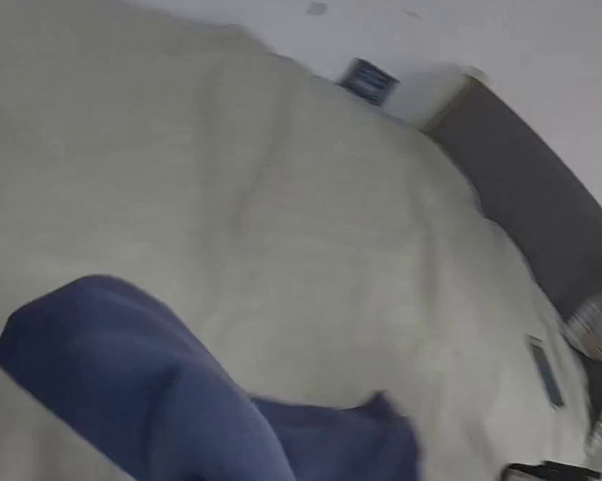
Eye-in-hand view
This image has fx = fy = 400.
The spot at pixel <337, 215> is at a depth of 0.60 metres.
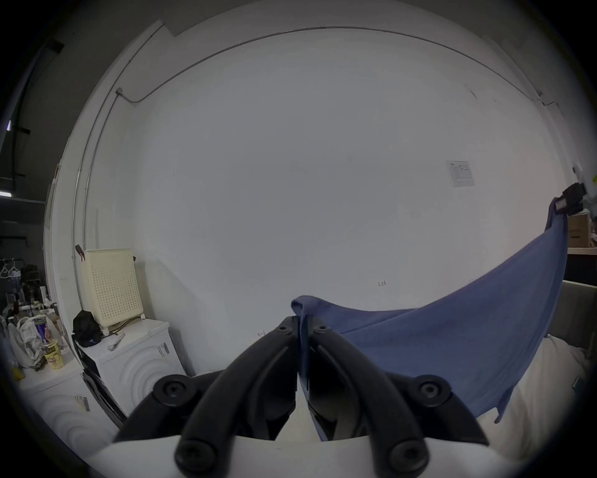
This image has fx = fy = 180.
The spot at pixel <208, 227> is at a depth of 0.90 metres.
